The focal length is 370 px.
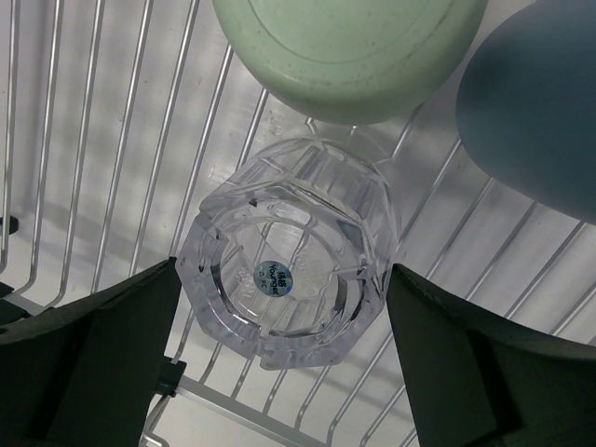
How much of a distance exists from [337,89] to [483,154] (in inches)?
3.86

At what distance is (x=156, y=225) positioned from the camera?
10.78 inches

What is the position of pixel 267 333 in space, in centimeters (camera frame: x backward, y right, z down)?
(-12.3, -1.0, 3.7)

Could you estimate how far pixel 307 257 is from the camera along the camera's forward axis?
108mm

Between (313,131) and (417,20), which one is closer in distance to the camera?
(417,20)

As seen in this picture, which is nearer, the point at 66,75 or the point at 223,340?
the point at 223,340

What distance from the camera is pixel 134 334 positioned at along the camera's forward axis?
108 millimetres

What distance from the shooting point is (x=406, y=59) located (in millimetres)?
68

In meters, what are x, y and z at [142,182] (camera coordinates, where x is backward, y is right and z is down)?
(-0.263, -0.111, -0.032)

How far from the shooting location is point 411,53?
0.067m

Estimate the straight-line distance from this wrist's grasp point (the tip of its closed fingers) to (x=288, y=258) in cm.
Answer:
4.1

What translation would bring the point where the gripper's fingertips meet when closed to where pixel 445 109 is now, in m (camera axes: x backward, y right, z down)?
(-0.056, 0.090, -0.084)

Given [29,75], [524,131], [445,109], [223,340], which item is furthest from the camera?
[29,75]

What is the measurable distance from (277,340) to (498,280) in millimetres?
178

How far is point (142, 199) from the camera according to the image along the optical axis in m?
0.268

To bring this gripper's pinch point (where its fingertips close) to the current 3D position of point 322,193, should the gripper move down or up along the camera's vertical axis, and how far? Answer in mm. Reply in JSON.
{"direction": "up", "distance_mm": 27}

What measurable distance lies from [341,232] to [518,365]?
5.4 cm

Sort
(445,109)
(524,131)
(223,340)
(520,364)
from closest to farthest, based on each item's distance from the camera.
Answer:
(520,364) < (524,131) < (223,340) < (445,109)

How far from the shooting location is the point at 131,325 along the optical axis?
0.107 meters

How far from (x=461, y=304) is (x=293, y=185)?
5.7cm

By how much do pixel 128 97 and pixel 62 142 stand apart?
0.069 meters

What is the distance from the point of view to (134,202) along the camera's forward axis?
0.887ft

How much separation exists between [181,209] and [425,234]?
170mm

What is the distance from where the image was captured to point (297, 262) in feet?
0.359

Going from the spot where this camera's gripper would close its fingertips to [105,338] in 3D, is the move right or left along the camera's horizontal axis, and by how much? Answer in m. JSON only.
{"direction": "left", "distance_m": 0.043}

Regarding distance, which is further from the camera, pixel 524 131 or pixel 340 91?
pixel 524 131

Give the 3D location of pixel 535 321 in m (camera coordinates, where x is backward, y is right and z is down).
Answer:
(-0.240, 0.159, 0.064)
